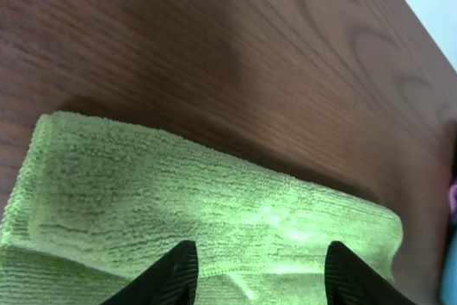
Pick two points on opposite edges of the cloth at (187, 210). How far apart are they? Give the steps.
Physical span ≈ 27.3 cm
Edge pixels: (5, 210), (389, 210)
Apparent span = 389 - 5 = 384 px
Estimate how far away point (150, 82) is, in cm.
16.3
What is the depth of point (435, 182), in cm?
42.7
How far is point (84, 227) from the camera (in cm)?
12.4
